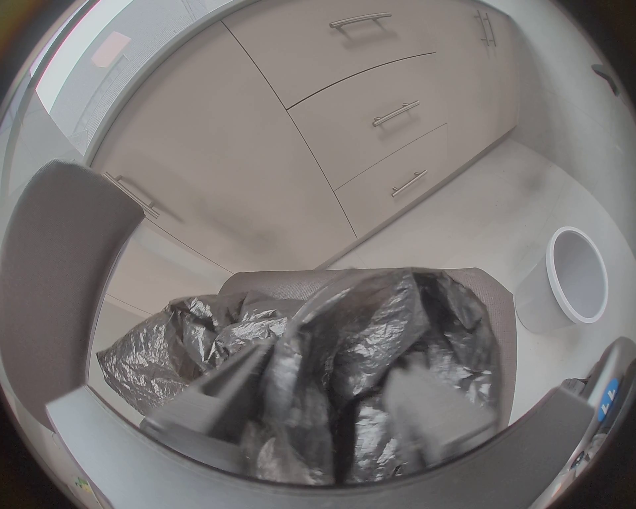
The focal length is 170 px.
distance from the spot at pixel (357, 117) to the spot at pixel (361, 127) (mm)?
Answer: That's roughly 27 mm.
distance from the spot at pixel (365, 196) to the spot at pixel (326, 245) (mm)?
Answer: That's roughly 202 mm.
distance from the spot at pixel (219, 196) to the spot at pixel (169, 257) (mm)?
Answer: That's roughly 173 mm.
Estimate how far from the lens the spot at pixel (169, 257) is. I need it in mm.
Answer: Approximately 211 mm.
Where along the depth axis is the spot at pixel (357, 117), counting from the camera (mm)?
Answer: About 312 mm.
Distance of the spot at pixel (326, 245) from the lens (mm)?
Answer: It's roughly 570 mm from the lens.
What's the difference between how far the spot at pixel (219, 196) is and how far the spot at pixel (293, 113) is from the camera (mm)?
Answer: Roughly 55 mm farther from the camera.
